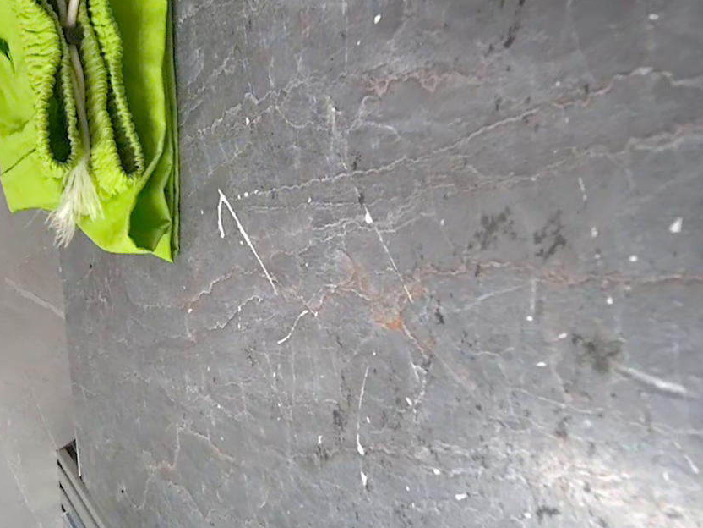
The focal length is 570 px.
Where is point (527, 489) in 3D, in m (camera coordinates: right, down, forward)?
(0.055, 0.067, 0.187)

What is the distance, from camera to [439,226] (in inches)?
7.83

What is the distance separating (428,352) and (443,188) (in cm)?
5.6

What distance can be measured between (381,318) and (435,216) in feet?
0.16

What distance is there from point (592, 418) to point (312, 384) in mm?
133

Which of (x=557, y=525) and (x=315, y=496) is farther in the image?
(x=315, y=496)

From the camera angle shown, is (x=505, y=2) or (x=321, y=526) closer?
(x=505, y=2)

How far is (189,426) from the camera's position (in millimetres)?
379

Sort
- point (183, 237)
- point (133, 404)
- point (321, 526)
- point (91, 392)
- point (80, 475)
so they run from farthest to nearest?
point (80, 475) > point (91, 392) > point (133, 404) > point (183, 237) > point (321, 526)

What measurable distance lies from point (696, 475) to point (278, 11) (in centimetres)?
21.8

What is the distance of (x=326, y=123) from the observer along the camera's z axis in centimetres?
23.4

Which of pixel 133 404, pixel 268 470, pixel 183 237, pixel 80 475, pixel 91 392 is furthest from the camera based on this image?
pixel 80 475

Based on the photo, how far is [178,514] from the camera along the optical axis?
0.41 meters

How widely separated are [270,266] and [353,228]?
0.07 meters

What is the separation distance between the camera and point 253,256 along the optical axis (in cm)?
29.2

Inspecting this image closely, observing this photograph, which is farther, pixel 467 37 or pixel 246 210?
pixel 246 210

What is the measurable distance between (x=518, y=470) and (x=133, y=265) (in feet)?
1.06

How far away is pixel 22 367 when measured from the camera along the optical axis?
2.138 feet

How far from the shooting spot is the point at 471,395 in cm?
19.8

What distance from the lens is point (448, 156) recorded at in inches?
7.55

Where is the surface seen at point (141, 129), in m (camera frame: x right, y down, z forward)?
(-0.123, -0.073, 0.321)

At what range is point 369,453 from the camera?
0.799 ft

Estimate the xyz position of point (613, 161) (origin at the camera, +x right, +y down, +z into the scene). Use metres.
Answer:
(0.068, -0.025, 0.153)
